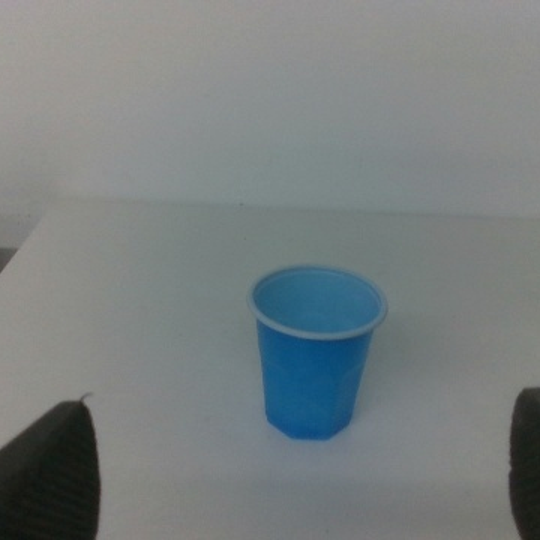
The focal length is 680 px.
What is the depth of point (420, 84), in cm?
58.4
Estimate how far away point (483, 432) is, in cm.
37.6
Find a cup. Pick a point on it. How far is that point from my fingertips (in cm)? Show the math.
Where the fingertips would meet: at (310, 436), depth ≈ 11.9 cm
Cup: at (317, 350), depth ≈ 32.6 cm
Forward = object depth - fingertip depth = 32.6 - 11.9 = 20.7 cm
Right of the fingertips ≈ 1.0 cm
Down from the fingertips ≈ 0.8 cm
Straight-line distance = √(forward² + right² + down²) = √(20.7² + 1.0² + 0.8²) = 20.7 cm
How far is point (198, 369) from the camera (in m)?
0.412
